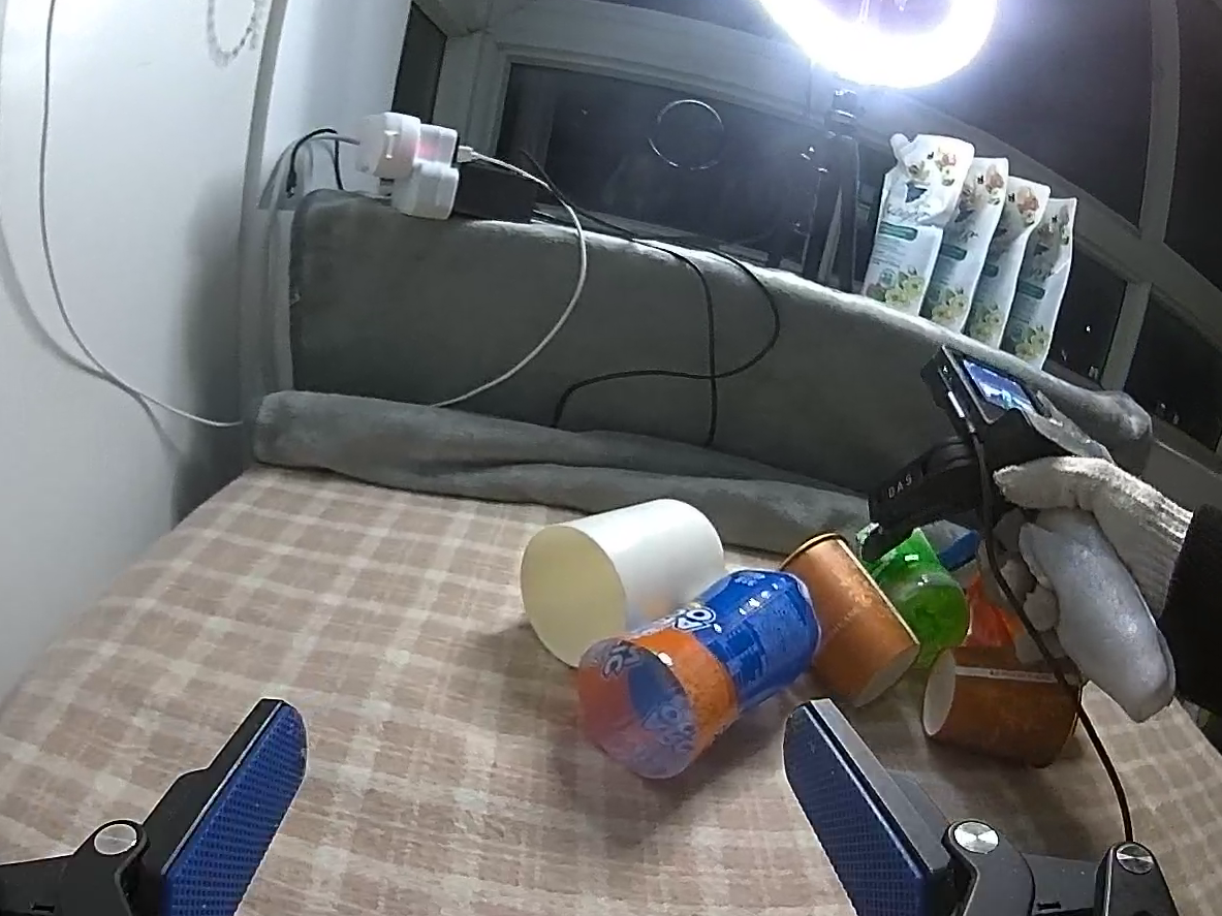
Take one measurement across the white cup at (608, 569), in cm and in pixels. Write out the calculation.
Actual size ≈ 10.9 cm
Endpoints: (524, 615), (705, 517)
Size in pixels = √((705 − 524)² + (615 − 517)²) = 206 px
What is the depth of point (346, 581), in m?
0.34
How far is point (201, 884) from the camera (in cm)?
6.8
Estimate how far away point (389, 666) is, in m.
0.29
